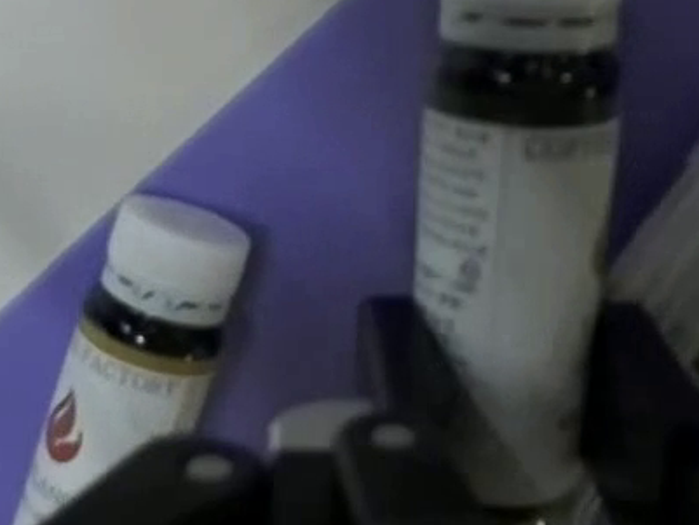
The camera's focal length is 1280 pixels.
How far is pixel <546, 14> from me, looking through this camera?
15.0 cm
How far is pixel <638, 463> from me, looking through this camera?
14.4 cm
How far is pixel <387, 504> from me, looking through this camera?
11.6 cm
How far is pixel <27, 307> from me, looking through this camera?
21.5 cm
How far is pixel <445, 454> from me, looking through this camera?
12.6 cm
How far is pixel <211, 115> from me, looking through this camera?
21.3 cm
